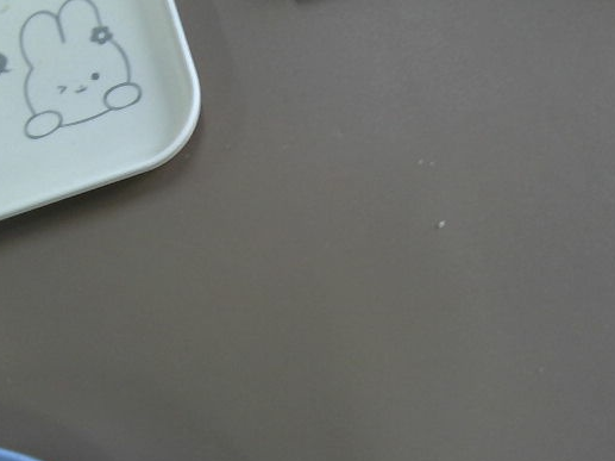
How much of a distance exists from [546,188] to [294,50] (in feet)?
0.418

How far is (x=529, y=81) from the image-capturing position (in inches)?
9.65

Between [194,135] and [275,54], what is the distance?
53mm

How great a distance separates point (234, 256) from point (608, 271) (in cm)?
15.8

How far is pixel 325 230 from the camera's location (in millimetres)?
244

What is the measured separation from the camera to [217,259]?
0.246 m

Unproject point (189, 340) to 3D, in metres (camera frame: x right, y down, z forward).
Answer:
(-0.052, 0.049, 0.242)

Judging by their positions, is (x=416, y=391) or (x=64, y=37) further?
(x=64, y=37)

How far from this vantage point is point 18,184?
0.844 feet

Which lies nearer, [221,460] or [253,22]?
[221,460]

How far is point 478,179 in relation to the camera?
241 mm

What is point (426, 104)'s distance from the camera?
24.8 centimetres

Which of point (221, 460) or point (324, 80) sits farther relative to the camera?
point (324, 80)

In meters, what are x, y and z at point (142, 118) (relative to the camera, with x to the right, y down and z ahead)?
(-0.078, -0.053, 0.258)

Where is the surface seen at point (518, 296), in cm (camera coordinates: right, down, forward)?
(8.8, 2.7, 23.3)

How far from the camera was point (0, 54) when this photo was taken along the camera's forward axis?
0.269 metres

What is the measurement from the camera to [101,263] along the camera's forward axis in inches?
9.84

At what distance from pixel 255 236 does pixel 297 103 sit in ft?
0.210

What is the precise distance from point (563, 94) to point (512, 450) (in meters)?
0.152

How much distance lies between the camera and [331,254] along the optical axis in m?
0.242

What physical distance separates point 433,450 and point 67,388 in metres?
0.163
